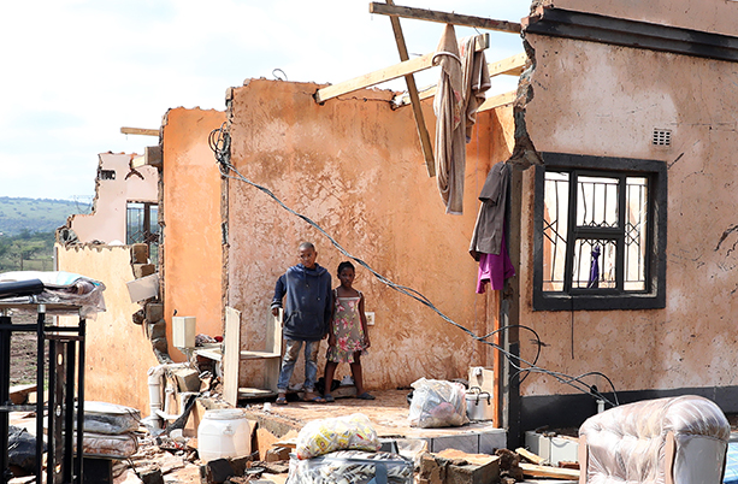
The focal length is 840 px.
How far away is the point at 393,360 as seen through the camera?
10.7 metres

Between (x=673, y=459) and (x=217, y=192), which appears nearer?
(x=673, y=459)

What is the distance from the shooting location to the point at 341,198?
10.5 m

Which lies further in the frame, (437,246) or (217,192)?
(217,192)

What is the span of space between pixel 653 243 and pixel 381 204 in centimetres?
369

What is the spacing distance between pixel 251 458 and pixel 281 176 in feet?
11.5

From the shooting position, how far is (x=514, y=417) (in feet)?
25.1

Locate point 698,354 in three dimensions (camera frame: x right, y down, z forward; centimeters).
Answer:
(330, 113, 842)

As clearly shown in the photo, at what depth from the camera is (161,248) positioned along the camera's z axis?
12.8 metres

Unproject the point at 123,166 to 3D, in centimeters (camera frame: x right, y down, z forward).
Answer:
(-615, -188, 2103)

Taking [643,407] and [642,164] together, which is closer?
[643,407]

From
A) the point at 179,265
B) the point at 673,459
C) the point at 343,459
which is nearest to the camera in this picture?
the point at 673,459

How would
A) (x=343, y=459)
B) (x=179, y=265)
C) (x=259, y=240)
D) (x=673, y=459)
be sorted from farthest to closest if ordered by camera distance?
(x=179, y=265), (x=259, y=240), (x=343, y=459), (x=673, y=459)

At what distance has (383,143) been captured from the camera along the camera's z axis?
35.0 ft

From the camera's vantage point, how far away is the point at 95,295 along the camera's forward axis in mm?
4330

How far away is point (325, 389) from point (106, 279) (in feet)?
21.7

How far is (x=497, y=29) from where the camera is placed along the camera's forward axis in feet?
24.7

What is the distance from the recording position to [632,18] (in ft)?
25.6

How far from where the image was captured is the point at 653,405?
5.06 m

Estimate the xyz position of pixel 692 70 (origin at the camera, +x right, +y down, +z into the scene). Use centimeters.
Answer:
(318, -168, 826)

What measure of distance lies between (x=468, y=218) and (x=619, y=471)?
6.24 meters

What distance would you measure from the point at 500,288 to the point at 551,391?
1131 millimetres

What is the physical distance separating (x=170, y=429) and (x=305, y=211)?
317cm
